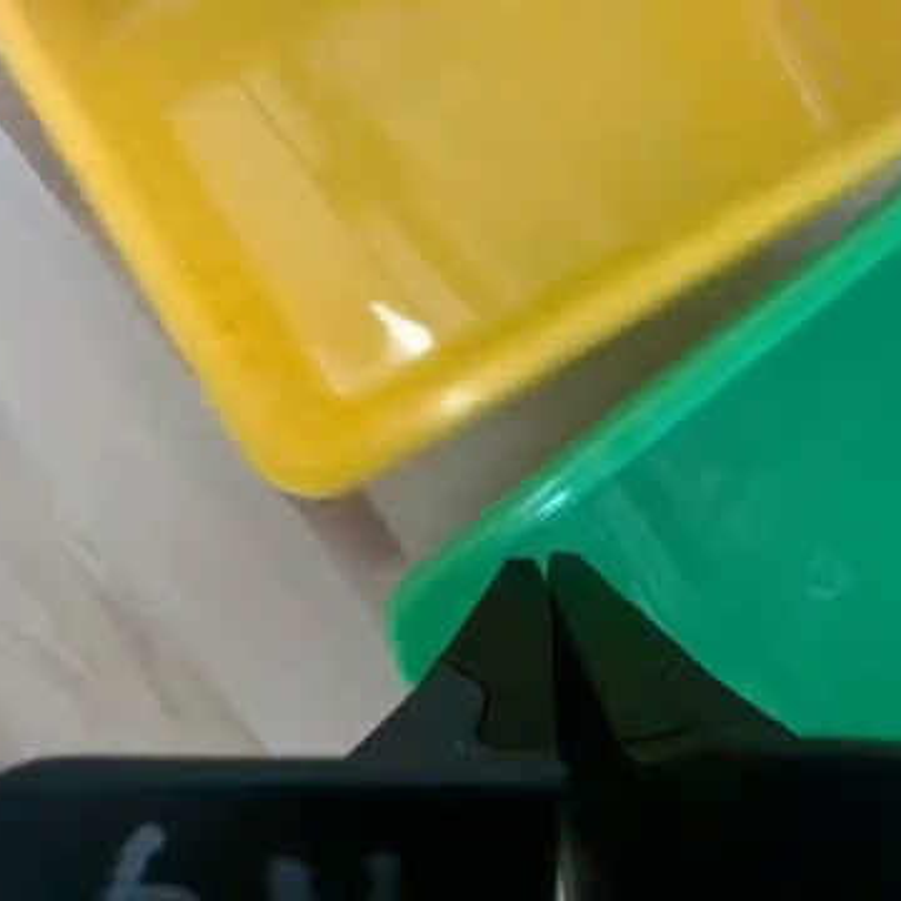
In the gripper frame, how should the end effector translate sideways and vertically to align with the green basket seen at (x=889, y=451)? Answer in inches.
4.3 in right; 0.9 in down
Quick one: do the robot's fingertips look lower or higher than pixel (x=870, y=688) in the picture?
Higher
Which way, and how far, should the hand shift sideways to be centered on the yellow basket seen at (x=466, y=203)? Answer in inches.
0.3 in left
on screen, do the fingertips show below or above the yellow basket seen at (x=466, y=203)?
Below
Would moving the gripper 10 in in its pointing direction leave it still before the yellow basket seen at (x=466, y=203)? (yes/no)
No
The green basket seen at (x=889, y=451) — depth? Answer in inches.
Roughly 8.7 in
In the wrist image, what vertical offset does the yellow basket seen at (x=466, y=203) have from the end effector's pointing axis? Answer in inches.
1.7 in up
